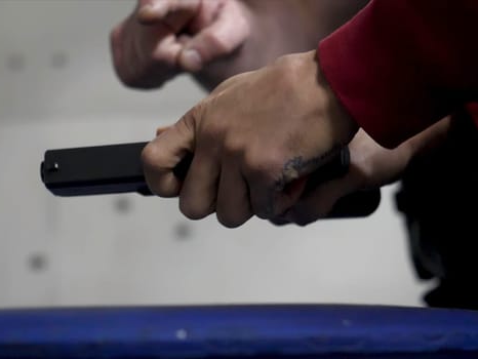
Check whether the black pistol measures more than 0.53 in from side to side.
yes
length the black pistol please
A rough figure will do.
about 8 in
